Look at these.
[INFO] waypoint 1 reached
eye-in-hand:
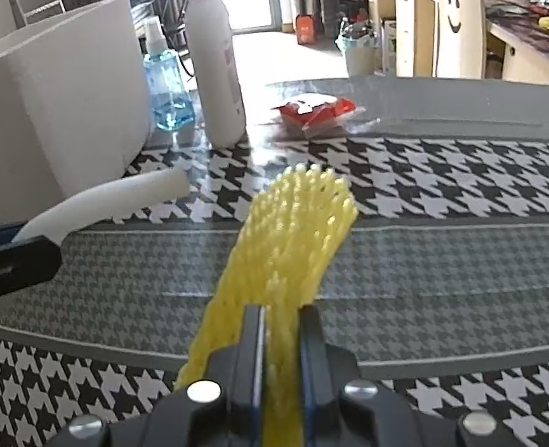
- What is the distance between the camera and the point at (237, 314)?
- 13.3 centimetres from the camera.
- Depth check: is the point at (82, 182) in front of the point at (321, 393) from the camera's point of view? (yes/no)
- No.
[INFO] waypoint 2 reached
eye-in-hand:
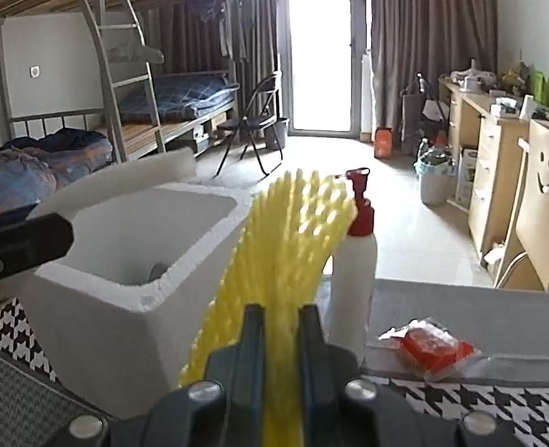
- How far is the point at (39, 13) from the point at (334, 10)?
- Somewhere around 267.5 centimetres.
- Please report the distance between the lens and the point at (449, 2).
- Somewhere near 290.2 centimetres.
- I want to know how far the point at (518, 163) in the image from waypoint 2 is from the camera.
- Estimated at 149.4 centimetres.
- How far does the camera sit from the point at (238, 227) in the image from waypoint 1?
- 28.6 centimetres, roughly.
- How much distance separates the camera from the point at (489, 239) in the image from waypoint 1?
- It's roughly 24.5 centimetres from the lens.
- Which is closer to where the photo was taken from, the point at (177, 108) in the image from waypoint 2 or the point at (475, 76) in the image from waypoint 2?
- The point at (475, 76) in the image from waypoint 2, by the look of it.
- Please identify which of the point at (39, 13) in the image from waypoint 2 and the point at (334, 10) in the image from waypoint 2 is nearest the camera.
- The point at (39, 13) in the image from waypoint 2 is in front.
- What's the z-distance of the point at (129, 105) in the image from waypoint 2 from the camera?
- I'd say 308.3 centimetres.
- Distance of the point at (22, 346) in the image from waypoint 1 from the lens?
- 21.7 centimetres from the camera.
